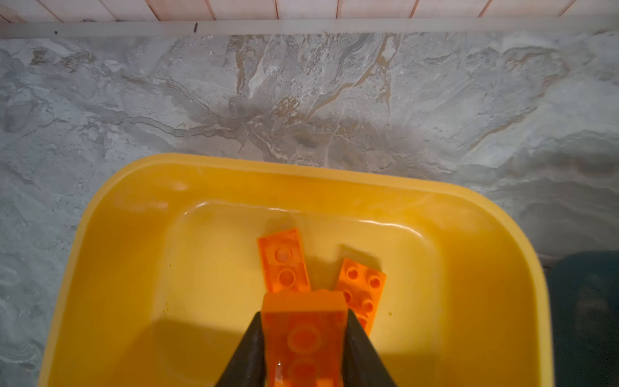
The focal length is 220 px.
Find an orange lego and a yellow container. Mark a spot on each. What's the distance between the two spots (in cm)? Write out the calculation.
Orange lego: pixel (359, 284), depth: about 15.5 cm
Yellow container: pixel (162, 291), depth: about 17.2 cm
Offset in the image plane: about 15.3 cm
Depth offset = 17.2 - 15.5 = 1.7 cm
Total distance = sqrt(offset in the image plane^2 + depth offset^2) = sqrt(15.3^2 + 1.7^2) = 15.4 cm
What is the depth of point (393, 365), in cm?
15.5
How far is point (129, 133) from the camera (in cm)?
20.2
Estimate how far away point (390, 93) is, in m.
0.192
